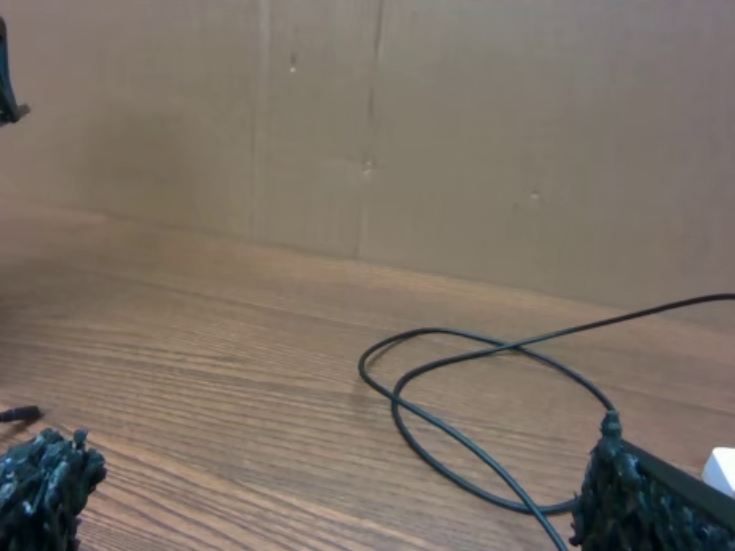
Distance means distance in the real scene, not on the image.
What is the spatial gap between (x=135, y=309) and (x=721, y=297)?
0.613 meters

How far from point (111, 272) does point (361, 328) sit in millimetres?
298

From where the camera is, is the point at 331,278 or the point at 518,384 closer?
the point at 518,384

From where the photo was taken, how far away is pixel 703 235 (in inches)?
21.94

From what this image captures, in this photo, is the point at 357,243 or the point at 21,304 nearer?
the point at 21,304

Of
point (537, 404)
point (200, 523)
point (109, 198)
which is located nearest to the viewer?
point (200, 523)

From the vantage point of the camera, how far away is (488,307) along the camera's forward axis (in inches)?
22.71

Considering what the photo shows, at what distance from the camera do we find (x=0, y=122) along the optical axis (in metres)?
0.351

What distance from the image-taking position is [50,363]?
413 mm

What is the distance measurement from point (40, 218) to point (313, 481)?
0.607 meters

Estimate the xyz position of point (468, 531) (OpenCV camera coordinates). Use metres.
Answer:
(0.059, 0.151, 0.310)

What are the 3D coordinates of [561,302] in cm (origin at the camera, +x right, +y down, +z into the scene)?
(22.0, 3.1, 60.2)

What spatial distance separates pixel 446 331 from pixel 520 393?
0.103 meters

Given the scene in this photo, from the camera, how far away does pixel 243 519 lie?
301 millimetres

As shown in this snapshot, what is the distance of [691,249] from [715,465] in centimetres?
28.8

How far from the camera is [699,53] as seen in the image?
50.0 centimetres

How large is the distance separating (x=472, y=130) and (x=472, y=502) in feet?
1.293

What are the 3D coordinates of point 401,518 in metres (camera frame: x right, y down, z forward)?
(0.020, 0.146, 0.313)

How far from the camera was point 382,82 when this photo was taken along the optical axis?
58.2cm

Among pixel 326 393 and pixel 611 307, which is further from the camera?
pixel 611 307

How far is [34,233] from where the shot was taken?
0.651 m

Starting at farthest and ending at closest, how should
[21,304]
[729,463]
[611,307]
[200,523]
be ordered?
[611,307]
[21,304]
[729,463]
[200,523]

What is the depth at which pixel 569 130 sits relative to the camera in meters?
0.552
